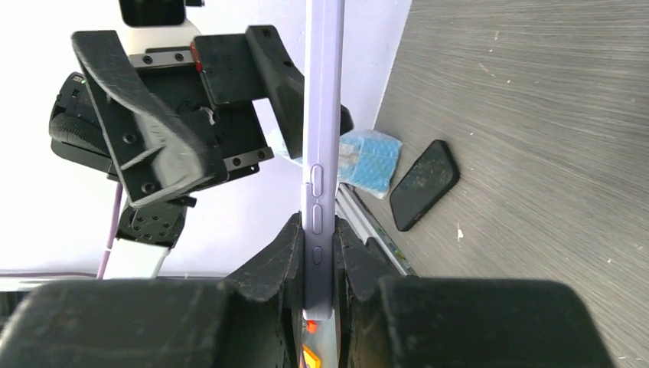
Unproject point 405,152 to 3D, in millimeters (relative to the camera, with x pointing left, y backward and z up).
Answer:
(-133, -562, 55)

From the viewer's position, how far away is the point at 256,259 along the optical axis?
0.09 metres

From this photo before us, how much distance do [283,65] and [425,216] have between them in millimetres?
346

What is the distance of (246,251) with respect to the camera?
82.9 centimetres

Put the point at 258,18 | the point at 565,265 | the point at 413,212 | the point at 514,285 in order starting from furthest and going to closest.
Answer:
the point at 258,18
the point at 413,212
the point at 565,265
the point at 514,285

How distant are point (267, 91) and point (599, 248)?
294 millimetres

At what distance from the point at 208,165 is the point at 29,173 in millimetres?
711

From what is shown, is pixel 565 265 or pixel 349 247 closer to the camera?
pixel 349 247

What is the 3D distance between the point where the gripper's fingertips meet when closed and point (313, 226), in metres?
0.04

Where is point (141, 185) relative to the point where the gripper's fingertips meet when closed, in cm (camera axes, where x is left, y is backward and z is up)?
(9.8, -2.9, 1.7)

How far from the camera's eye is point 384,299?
0.121 ft

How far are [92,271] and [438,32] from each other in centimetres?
85.8

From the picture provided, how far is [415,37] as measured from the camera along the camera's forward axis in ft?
1.86

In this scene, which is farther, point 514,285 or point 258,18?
point 258,18

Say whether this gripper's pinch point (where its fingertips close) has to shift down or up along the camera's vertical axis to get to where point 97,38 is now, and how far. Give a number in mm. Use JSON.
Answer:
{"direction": "up", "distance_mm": 97}

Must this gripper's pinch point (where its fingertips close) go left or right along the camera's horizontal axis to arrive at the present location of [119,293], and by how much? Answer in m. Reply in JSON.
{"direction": "left", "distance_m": 0.018}

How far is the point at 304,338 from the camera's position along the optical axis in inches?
36.46

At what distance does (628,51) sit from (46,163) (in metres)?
0.86

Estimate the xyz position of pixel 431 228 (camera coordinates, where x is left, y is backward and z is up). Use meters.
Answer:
(-0.150, -0.474, -0.061)

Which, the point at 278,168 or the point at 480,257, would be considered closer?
the point at 480,257

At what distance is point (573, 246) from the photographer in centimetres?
28.9

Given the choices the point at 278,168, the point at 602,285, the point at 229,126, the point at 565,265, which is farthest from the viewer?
the point at 278,168

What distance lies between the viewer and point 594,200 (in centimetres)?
27.7

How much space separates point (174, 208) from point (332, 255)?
240mm

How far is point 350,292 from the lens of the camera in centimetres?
6.4

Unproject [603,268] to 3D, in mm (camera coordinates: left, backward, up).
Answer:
(-224, -265, -68)

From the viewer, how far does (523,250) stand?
1.097ft
